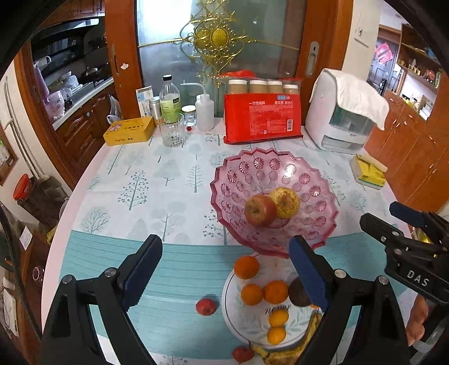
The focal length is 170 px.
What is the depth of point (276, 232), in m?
0.342
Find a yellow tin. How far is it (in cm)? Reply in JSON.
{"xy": [129, 130], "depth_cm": 50.4}
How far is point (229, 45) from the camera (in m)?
0.445
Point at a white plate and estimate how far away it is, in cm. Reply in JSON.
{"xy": [247, 317], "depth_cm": 24.2}
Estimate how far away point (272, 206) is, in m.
0.317
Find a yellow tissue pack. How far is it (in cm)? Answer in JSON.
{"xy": [368, 171], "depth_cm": 42.6}
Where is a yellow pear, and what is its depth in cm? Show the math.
Position in the image: (285, 203)
Edge pixels: (280, 187), (291, 217)
Span in the image = sqrt((291 - 280)**2 + (217 - 187)**2) = 32 px
True span ~ 6.7 cm
Distance from the camera = focal length * true span / span in the image = 170 * 6.7 / 32 = 35.6 cm
